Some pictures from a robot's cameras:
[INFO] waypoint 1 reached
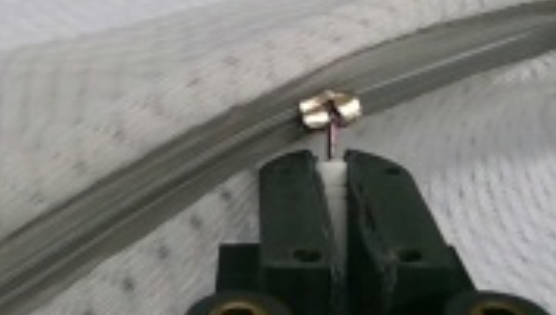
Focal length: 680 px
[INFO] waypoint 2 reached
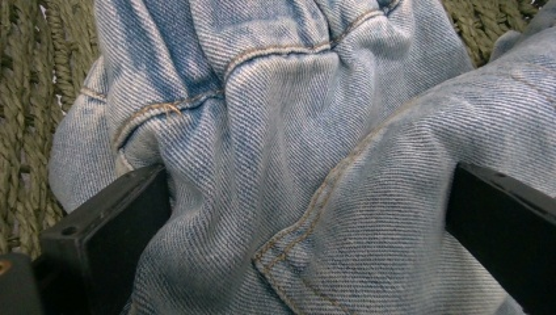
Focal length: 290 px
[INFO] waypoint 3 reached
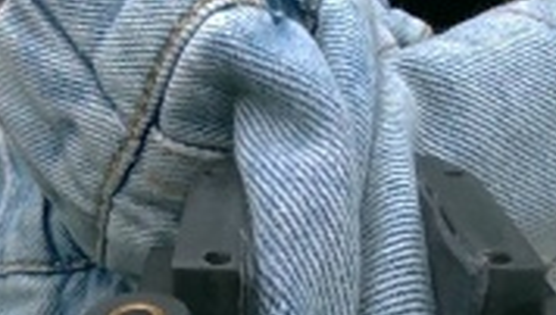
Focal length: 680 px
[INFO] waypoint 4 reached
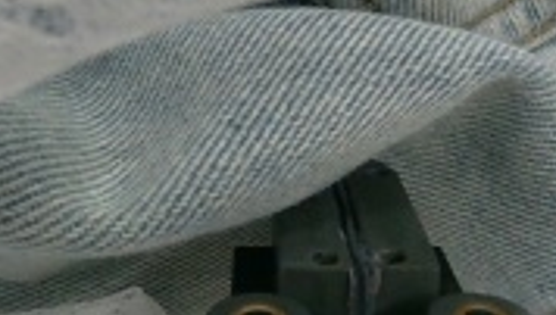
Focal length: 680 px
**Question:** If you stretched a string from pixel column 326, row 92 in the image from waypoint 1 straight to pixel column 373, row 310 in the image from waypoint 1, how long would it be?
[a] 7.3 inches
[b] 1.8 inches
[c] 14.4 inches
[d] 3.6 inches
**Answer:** b

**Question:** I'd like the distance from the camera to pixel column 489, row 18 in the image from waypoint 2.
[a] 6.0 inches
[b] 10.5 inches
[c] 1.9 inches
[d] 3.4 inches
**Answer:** a

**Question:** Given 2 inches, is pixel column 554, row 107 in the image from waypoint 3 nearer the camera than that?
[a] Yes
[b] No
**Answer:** b

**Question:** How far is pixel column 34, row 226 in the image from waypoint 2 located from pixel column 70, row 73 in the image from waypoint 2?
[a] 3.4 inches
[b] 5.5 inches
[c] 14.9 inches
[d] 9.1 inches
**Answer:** a

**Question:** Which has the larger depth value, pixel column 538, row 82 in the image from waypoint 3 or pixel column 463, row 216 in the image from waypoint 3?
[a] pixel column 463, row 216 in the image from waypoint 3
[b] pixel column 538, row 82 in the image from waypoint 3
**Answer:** b

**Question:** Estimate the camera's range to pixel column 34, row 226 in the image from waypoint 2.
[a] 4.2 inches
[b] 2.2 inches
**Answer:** a

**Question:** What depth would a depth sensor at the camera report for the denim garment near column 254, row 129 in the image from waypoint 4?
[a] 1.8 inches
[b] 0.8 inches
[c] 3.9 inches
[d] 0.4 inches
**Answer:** c

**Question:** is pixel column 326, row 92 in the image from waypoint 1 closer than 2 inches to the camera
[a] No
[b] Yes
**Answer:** a

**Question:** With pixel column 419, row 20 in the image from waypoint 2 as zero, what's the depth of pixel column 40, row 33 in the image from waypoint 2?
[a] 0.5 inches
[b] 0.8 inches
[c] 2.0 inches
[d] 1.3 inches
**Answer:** d

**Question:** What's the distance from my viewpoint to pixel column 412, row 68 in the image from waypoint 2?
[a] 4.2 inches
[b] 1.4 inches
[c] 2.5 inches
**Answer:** a

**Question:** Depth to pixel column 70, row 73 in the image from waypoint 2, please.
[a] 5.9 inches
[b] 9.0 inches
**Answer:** a

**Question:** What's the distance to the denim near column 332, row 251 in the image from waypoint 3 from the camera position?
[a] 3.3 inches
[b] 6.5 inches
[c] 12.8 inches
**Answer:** a

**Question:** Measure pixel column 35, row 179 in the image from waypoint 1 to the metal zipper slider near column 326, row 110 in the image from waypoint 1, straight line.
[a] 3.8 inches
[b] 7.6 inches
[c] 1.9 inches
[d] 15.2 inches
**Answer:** c

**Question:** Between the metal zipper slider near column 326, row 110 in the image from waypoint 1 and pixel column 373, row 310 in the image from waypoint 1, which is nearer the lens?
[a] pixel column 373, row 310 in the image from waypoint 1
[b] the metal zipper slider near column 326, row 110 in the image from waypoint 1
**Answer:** a

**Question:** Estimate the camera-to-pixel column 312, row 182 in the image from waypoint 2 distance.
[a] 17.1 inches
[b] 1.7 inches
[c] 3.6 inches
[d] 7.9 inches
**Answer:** c

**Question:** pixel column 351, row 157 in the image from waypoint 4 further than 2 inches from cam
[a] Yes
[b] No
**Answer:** a

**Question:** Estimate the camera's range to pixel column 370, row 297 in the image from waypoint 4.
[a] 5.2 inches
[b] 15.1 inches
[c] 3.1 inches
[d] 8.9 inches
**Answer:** c

